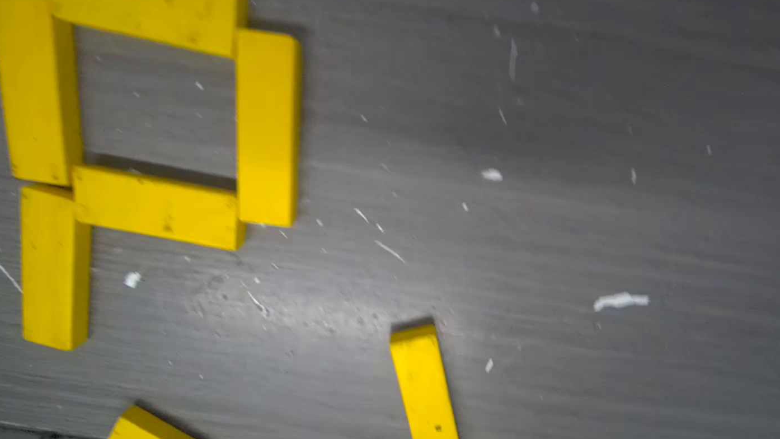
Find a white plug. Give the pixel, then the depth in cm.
I can't tell, because I don't see any white plug.

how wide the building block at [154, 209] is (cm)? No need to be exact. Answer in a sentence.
My estimate is 3 centimeters.

